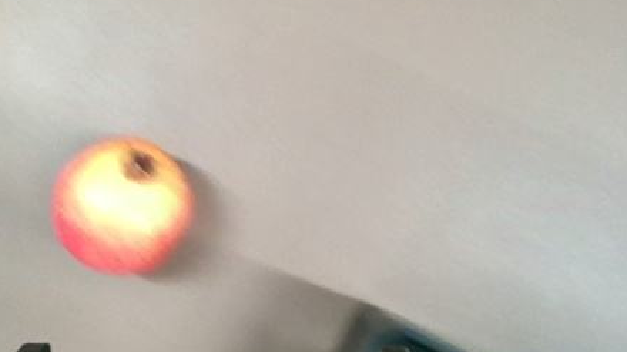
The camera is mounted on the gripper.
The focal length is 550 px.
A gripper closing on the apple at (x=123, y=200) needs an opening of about 76 mm.
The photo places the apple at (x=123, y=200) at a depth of 290 mm.
